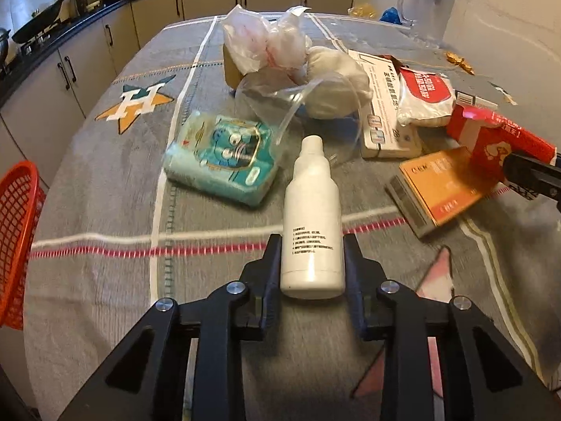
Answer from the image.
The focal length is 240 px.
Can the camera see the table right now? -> yes
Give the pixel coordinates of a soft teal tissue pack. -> [224, 156]
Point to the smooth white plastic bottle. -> [313, 216]
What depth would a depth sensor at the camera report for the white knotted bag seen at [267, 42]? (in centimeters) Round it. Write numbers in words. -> fourteen centimetres
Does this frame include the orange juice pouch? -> no
